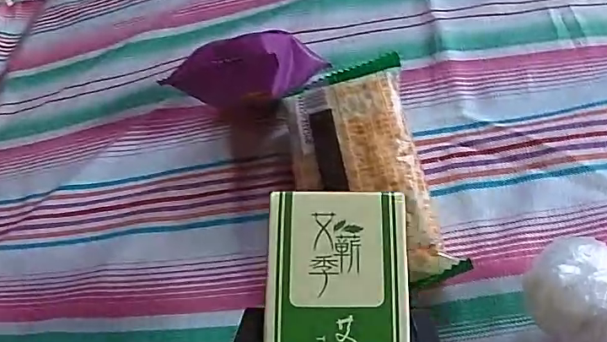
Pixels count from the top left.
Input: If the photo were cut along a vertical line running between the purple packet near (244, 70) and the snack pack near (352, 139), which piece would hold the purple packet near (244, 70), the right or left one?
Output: Left
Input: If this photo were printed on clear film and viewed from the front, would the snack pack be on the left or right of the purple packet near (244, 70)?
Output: Right
